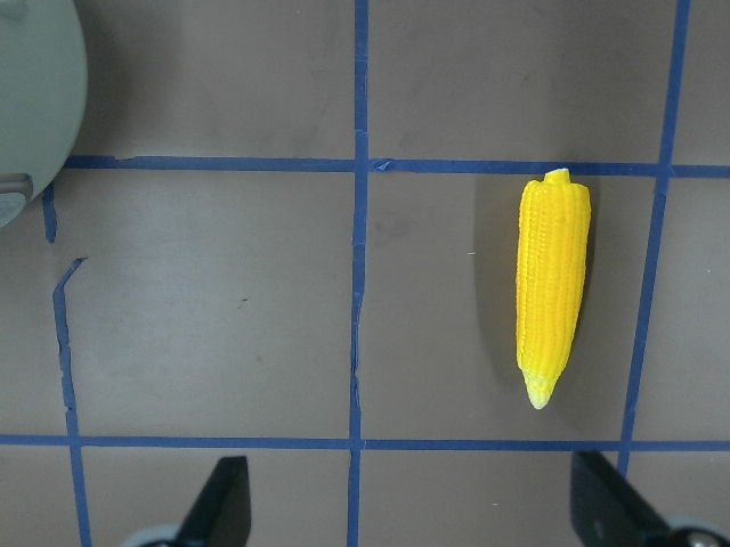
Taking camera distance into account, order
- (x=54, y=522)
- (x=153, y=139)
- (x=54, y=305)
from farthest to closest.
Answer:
(x=54, y=522) → (x=54, y=305) → (x=153, y=139)

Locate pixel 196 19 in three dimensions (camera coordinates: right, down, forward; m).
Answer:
(-0.124, -0.187, 0.387)

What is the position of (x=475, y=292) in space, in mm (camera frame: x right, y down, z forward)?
(89, 14, 437)

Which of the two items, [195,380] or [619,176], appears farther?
[195,380]

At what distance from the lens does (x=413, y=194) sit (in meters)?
0.418

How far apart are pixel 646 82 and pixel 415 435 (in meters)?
0.340

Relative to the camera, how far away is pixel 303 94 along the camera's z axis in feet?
1.311

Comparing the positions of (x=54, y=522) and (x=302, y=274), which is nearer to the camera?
(x=302, y=274)

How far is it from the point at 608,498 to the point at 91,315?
0.425m

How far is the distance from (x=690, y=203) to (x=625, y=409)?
183 millimetres

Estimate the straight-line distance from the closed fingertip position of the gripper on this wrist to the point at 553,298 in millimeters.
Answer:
263

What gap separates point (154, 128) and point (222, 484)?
34.5 cm

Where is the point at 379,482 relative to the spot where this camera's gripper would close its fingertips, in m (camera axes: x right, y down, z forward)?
(-0.001, 0.129, 0.316)

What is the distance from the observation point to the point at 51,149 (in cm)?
35.4

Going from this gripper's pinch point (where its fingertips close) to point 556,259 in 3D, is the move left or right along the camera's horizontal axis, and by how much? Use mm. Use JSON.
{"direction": "right", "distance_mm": 124}

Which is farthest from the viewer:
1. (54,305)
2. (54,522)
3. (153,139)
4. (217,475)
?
(54,522)

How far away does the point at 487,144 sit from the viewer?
1.343ft

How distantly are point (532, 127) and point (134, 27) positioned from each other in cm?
30.6

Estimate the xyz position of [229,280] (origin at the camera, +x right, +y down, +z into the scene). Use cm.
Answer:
(-11.2, 0.5, 43.2)

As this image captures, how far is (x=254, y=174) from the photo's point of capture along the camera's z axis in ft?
1.355

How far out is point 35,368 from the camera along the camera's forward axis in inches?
17.65

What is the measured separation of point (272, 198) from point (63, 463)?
30.4 centimetres

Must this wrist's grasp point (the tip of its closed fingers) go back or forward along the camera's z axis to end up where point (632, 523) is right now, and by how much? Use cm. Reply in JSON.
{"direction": "back", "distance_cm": 4.9}

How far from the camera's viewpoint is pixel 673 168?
41.5 cm

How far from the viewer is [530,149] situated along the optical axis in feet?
1.348

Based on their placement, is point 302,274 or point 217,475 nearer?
point 217,475

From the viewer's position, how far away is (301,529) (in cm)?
48.7
